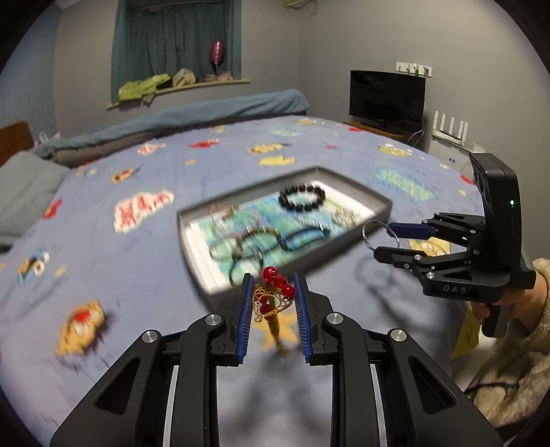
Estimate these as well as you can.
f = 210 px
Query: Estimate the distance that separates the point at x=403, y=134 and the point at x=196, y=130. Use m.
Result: 1.44 metres.
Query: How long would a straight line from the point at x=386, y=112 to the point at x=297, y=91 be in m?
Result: 0.72 metres.
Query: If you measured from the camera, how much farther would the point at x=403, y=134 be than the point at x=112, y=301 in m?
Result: 1.07 metres.
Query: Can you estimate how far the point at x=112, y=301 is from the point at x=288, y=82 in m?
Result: 2.82 metres.
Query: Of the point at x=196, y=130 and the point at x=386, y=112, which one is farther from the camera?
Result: The point at x=386, y=112.
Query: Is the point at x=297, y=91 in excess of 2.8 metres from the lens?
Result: No.
